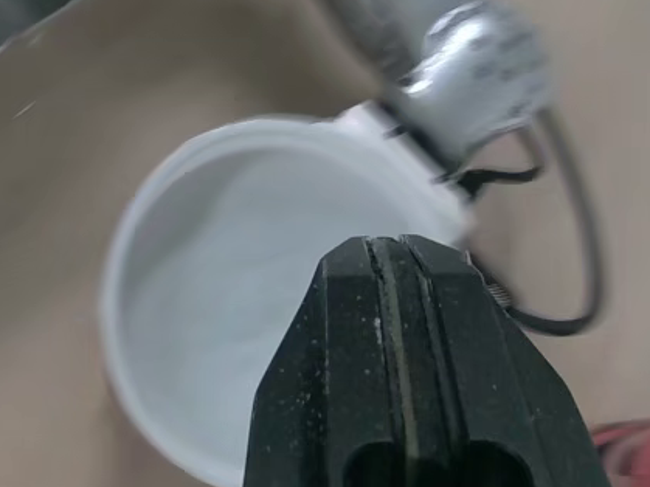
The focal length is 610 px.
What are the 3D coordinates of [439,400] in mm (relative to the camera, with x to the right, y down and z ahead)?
(12, 16, 63)

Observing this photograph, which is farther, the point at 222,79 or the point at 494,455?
the point at 222,79

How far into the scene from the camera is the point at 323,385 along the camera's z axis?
6.3 centimetres

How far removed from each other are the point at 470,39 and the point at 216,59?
0.128 m

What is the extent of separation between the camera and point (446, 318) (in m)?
0.069

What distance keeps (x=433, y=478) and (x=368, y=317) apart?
0.018m

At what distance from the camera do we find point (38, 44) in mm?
265

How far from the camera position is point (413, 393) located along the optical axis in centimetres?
6.3

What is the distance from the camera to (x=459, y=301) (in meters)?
0.072

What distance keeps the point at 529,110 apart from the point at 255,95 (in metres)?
0.131

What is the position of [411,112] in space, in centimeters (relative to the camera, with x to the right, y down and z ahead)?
(3.1, -4.7, 21.5)

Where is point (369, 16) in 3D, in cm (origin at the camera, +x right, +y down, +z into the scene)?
(1.8, -8.9, 23.0)

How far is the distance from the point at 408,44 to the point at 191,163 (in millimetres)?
110

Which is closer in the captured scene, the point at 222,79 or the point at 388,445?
the point at 388,445

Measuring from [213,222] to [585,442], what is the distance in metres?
0.128

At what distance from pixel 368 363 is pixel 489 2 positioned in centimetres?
20.4

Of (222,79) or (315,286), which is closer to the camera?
(315,286)

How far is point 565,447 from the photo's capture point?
6.0cm

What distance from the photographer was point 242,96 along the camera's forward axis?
288mm

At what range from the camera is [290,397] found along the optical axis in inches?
2.51

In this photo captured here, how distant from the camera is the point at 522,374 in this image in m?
0.065
